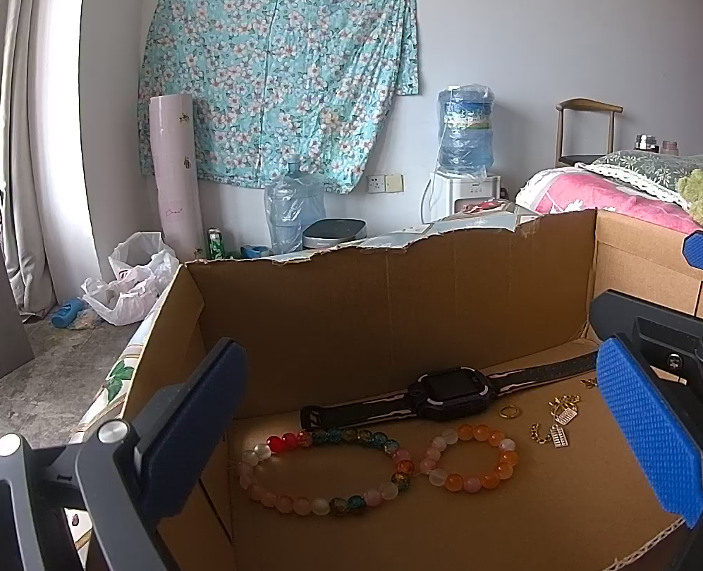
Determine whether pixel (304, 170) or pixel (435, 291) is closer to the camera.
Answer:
pixel (435, 291)
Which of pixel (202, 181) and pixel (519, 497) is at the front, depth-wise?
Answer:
pixel (519, 497)
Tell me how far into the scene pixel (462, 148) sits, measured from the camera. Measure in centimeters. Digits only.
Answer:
182
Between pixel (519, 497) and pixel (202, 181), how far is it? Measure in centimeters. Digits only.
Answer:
204
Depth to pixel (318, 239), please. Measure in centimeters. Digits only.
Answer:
172
